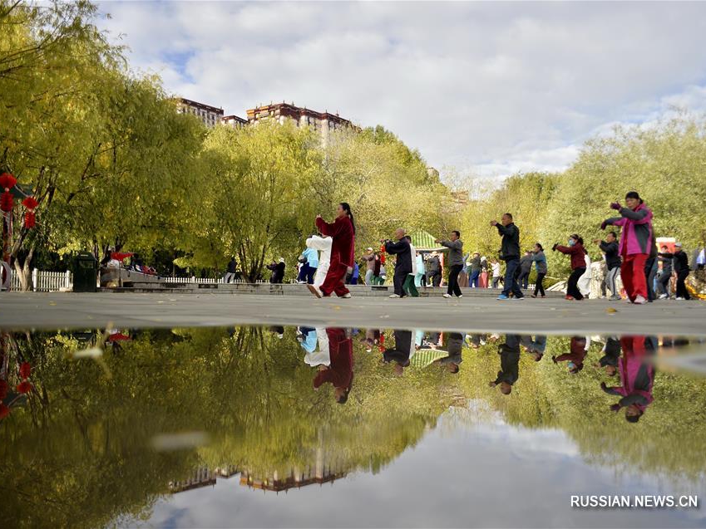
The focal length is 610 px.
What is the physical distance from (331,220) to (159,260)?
2104 cm

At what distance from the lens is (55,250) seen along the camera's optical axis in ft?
80.0

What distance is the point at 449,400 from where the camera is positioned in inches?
83.9

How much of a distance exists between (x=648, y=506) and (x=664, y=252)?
90.9 feet

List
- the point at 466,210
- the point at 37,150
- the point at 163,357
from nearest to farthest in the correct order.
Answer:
the point at 163,357 → the point at 37,150 → the point at 466,210

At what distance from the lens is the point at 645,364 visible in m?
2.94

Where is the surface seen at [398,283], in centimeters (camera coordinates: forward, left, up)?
(1829, -137, -57)

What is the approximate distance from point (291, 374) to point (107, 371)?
80 cm

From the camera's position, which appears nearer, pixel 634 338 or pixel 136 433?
pixel 136 433

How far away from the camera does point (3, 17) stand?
12641 mm

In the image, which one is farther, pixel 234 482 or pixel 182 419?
pixel 182 419

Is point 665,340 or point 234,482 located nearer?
point 234,482

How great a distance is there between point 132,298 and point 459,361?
35.9 ft

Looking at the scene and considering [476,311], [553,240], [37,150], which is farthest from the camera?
[553,240]

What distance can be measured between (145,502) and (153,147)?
2498cm

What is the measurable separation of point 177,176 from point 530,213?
129 feet

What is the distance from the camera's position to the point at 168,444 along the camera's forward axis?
4.97 feet

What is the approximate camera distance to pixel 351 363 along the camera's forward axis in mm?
3074

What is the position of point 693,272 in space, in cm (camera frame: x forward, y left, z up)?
(2747, -1536, -37)

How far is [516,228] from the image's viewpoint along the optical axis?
16.9 m

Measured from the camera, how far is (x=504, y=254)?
55.8 ft

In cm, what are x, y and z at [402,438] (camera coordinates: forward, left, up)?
(161, -13, -46)

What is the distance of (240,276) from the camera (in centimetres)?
3644
